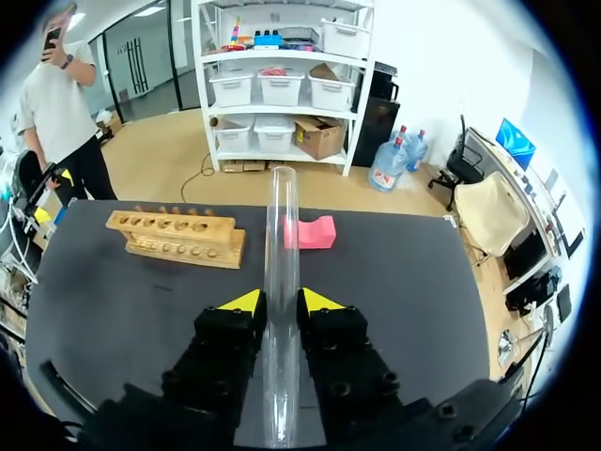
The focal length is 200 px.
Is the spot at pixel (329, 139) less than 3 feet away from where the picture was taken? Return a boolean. False
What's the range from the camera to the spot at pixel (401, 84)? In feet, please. 4.4 feet.
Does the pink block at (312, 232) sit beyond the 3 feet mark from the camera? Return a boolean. False
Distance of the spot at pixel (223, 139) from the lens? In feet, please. 4.7 feet.
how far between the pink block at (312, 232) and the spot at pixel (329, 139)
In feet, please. 4.2 feet.
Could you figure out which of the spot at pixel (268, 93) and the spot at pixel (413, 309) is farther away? The spot at pixel (268, 93).
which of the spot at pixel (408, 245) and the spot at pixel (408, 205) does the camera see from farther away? The spot at pixel (408, 205).
